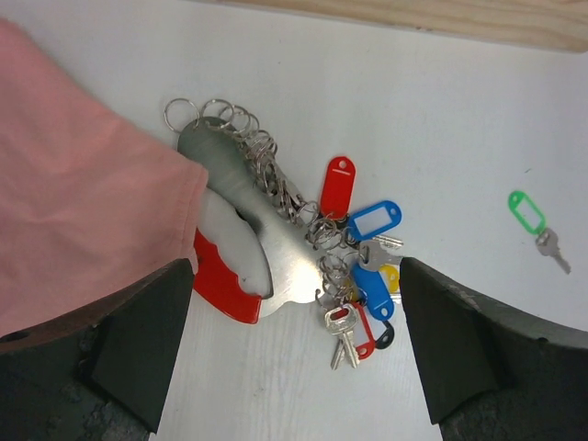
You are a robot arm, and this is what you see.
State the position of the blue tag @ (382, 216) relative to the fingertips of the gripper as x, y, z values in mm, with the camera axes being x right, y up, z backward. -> [68, 22, -134]
